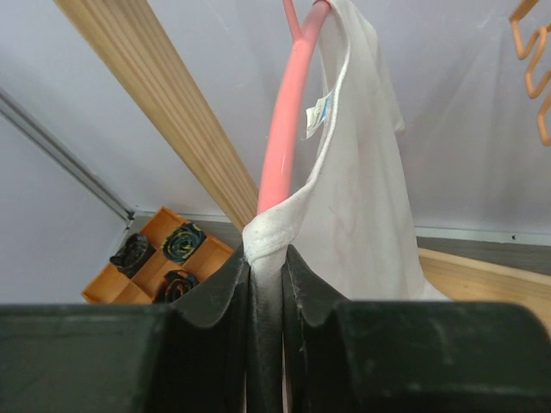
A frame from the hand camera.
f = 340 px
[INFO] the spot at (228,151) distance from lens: 322mm
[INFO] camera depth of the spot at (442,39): 359mm
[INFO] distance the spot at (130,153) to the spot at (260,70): 368mm
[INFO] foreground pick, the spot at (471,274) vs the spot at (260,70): the spot at (260,70)
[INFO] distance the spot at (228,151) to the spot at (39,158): 589mm
